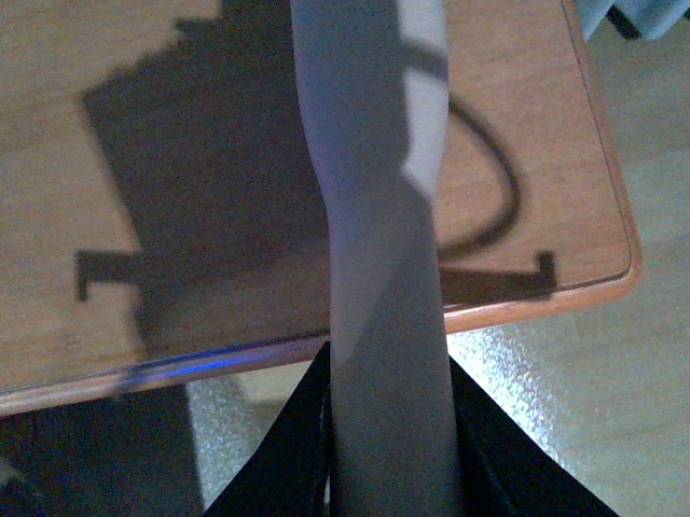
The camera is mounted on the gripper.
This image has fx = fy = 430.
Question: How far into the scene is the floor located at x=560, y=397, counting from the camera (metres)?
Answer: 0.616

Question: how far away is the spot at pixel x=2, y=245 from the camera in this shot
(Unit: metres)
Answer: 0.166

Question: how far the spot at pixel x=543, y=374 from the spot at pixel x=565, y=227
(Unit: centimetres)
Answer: 55.1

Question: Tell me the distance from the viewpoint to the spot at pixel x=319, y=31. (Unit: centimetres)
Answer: 9.6

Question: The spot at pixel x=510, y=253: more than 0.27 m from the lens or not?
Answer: no

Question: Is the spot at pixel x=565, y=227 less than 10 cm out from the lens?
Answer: no

